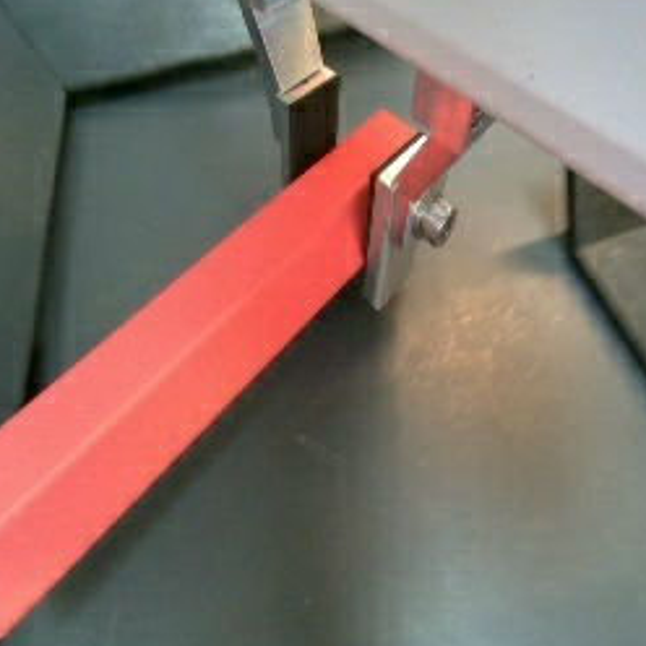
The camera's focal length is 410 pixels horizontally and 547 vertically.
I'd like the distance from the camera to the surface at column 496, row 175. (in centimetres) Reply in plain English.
The surface at column 496, row 175 sits 18.9 centimetres from the camera.
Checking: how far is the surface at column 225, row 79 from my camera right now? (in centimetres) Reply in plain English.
Relative to the camera, the surface at column 225, row 79 sits at a depth of 22.8 centimetres.
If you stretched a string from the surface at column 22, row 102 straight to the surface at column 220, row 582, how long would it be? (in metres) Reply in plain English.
The straight-line distance between the surface at column 22, row 102 and the surface at column 220, row 582 is 0.184 metres.
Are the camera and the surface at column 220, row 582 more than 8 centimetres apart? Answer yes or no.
Yes.
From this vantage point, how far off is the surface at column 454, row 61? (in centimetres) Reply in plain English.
In camera coordinates, the surface at column 454, row 61 has a depth of 6.9 centimetres.
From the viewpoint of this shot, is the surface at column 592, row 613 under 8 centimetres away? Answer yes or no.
No.
